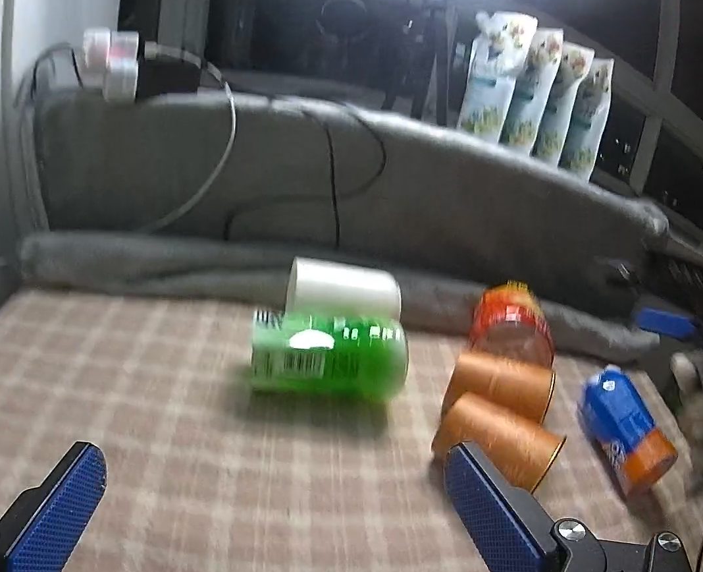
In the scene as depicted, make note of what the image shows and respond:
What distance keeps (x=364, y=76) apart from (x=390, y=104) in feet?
2.293

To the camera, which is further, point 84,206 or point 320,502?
point 84,206

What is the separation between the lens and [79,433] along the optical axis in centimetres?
22.1

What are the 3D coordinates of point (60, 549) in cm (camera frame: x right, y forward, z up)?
(-6.3, 5.9, -5.9)

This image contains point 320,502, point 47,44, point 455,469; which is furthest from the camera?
point 47,44

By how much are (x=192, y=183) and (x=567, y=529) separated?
1.346 feet

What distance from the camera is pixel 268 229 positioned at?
42.0 cm

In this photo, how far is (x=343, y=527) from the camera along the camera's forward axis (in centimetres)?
22.2

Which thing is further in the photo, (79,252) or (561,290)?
(561,290)

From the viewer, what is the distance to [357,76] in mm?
1068

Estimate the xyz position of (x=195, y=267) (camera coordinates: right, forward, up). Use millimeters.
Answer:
(-155, 385, 21)

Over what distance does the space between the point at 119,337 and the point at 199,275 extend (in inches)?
4.12

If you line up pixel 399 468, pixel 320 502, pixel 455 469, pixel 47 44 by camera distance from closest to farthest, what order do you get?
pixel 455 469 → pixel 320 502 → pixel 399 468 → pixel 47 44

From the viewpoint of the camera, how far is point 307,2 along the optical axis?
3.085ft

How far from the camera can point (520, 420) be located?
25.7cm

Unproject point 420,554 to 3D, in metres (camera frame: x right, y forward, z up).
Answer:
(0.052, 0.215, -0.166)

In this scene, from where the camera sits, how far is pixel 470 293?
0.436 meters

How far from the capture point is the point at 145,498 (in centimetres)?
19.9

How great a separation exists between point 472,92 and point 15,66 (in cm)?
62.1

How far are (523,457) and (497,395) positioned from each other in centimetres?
7.1

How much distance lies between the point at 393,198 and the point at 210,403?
0.878ft

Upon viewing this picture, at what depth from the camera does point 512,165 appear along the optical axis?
411mm

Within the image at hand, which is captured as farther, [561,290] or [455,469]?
[561,290]
